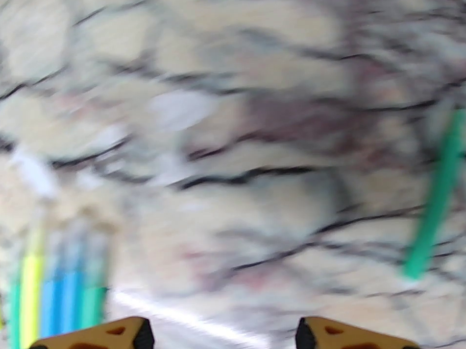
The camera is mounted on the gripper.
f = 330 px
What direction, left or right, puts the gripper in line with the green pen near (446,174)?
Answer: right
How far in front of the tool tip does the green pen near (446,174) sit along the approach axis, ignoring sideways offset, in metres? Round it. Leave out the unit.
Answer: 0.08
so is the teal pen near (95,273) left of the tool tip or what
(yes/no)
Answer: Yes.
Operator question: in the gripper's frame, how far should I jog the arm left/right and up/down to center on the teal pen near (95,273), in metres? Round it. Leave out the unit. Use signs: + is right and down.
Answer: [-0.09, 0.07]
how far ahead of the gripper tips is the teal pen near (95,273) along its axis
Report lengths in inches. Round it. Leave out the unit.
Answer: 3
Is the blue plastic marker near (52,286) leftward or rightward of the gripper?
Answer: left
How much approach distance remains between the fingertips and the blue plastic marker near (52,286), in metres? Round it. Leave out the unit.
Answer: 0.06
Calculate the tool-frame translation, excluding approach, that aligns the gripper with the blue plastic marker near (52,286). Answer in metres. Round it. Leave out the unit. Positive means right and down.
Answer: [-0.12, 0.08]
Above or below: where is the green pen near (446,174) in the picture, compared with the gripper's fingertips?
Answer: Above.
